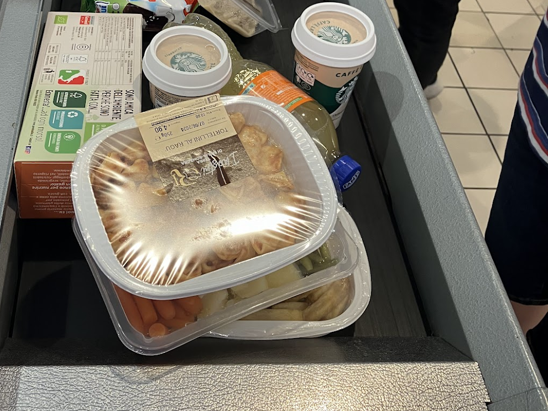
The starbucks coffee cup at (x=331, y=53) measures 6.9cm across.
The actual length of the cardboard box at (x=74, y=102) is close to 19.4cm.
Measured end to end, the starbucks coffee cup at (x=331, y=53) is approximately 11.0cm.
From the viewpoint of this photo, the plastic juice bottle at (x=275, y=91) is 81.8cm away.
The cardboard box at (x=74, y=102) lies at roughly 81.1cm from the camera.
